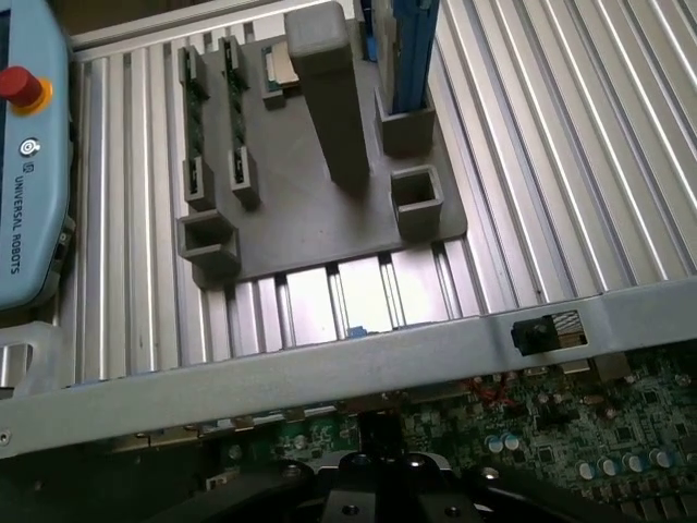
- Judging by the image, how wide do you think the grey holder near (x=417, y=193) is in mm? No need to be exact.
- approx. 31mm
